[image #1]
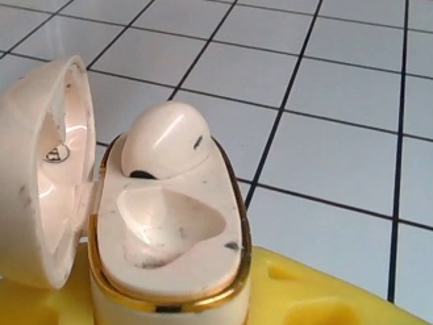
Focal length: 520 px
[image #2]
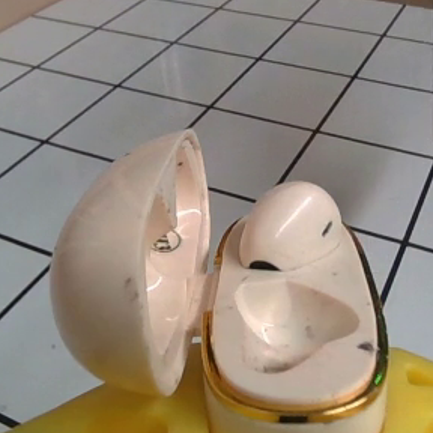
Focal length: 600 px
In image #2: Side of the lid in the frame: left.
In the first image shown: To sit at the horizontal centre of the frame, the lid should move right.
